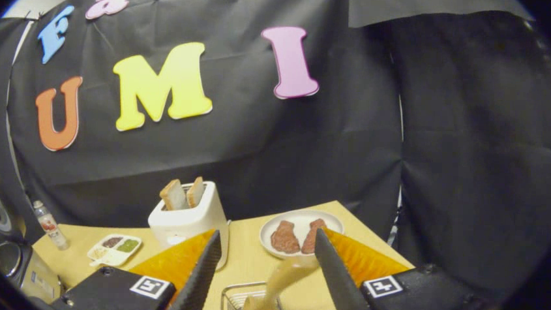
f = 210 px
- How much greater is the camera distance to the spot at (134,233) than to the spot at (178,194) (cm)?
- 7.9cm
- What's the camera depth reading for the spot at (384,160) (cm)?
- 75.2cm
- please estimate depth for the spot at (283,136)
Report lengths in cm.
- 67.3cm
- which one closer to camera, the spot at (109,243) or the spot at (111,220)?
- the spot at (109,243)
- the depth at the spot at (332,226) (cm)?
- 45.5cm
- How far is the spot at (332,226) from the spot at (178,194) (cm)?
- 36.0cm
